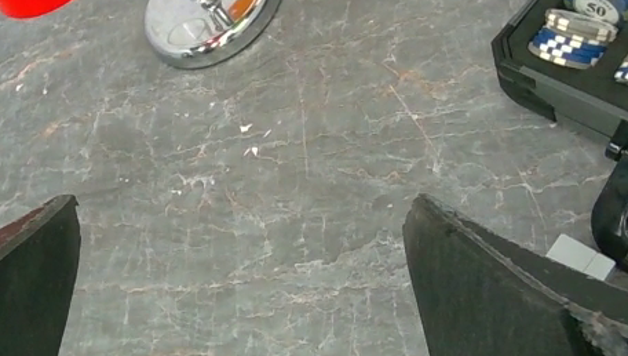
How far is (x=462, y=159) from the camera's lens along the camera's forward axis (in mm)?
410

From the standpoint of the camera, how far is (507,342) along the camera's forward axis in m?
0.097

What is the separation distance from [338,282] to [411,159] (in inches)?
3.88

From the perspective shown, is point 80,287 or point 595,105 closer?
point 595,105

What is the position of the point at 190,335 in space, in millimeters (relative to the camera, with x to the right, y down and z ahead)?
(-89, 113, 427)

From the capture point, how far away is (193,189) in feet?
1.577

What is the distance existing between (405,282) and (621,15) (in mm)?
200

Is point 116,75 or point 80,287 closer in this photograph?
point 80,287

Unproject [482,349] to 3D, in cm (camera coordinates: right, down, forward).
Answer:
(2.8, 2.9, 10.6)

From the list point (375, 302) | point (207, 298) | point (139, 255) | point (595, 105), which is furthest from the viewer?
point (139, 255)

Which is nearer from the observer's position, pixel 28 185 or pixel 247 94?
pixel 247 94

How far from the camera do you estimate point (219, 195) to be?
1.541 ft

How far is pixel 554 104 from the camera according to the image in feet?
1.211

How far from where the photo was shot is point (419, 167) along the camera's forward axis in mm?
419

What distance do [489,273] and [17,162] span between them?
1.906 feet

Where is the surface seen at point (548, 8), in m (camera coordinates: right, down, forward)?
(0.142, -0.104, 0.374)

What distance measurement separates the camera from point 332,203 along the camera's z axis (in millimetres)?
431

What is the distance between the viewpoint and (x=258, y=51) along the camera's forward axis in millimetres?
521

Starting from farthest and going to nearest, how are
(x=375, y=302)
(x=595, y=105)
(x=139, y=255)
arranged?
(x=139, y=255) > (x=375, y=302) > (x=595, y=105)

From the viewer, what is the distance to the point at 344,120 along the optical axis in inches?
17.95

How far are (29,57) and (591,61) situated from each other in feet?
1.881

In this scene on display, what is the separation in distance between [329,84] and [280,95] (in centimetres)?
4.3

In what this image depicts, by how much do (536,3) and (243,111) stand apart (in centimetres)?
23.6
